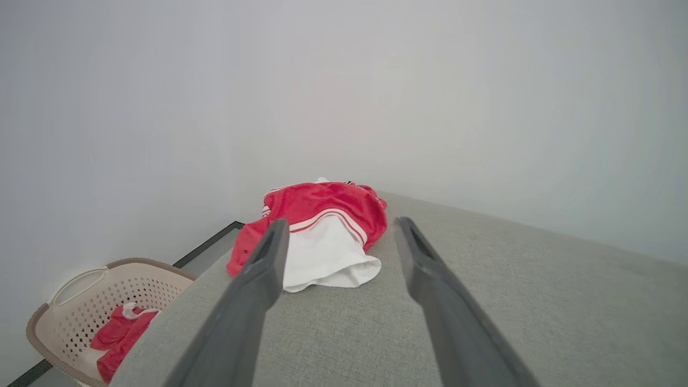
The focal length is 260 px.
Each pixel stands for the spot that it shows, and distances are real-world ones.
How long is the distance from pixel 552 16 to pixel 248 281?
2.268 feet

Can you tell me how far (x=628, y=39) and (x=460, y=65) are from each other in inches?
12.02

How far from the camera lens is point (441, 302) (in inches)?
2.59

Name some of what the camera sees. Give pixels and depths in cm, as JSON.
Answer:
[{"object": "shirt", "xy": [322, 202], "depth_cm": 34.5}]

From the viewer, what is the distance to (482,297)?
0.281 m

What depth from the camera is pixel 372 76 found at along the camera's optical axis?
613mm

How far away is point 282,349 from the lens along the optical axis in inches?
9.27

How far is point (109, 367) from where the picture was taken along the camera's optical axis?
48.3 centimetres

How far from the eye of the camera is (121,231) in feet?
1.996

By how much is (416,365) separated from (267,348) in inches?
5.24

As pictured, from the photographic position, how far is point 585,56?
1.608 ft

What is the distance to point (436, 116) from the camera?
1.985ft

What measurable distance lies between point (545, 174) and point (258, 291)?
711 mm

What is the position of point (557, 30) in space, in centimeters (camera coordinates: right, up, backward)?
(41.8, 30.1, -48.9)

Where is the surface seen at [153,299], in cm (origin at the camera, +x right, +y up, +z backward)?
(-46.6, -28.1, -63.6)

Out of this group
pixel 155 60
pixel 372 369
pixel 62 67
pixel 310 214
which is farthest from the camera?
pixel 155 60

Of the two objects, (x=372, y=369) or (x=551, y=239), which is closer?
(x=372, y=369)

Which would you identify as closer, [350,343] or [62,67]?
[350,343]
